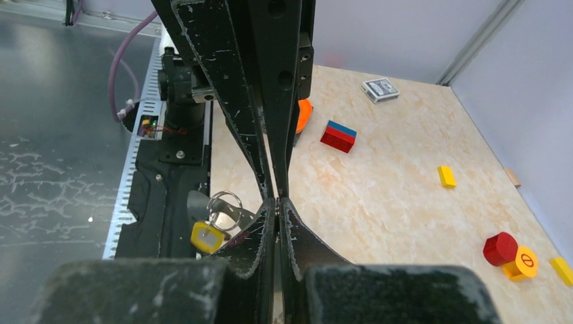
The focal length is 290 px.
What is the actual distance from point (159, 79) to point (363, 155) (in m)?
0.411

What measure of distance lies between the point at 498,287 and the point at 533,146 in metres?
0.373

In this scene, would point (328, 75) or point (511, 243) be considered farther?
point (328, 75)

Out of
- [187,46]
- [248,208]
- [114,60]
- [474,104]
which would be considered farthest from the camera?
[474,104]

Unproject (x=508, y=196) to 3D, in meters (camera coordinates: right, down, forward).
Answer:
(0.509, 0.075, 0.663)

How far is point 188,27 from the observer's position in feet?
0.374

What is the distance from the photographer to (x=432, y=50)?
2.766 ft

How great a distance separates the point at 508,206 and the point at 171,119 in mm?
729

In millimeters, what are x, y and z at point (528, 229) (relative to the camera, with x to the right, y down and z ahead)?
(518, 140, 618)

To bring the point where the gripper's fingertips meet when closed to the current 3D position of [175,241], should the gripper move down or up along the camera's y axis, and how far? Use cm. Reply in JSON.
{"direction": "down", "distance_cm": 9.0}

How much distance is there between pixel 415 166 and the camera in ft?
2.093

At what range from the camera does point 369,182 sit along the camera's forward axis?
0.576 metres

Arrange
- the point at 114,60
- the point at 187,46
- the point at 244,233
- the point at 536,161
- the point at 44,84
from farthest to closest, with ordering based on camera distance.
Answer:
the point at 536,161 → the point at 44,84 → the point at 114,60 → the point at 187,46 → the point at 244,233

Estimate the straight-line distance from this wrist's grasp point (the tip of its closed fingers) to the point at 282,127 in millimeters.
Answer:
39

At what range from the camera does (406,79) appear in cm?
92.0

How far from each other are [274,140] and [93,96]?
512 mm

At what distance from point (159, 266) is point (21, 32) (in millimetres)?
775

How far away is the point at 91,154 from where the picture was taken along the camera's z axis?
1.479 ft

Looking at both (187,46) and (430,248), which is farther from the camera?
(430,248)

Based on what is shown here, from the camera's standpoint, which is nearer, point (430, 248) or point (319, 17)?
point (430, 248)

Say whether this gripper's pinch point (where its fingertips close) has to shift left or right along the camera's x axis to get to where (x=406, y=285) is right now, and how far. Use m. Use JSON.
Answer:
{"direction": "right", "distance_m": 0.017}

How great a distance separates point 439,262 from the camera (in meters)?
0.509

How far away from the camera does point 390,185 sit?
1.924 feet

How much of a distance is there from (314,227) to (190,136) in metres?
0.269

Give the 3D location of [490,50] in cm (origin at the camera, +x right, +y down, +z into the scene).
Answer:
(56.0, -31.1, 79.5)

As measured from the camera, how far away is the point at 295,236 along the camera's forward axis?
3.69 inches

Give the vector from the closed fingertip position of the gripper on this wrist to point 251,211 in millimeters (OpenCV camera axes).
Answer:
(-53, 56, 324)
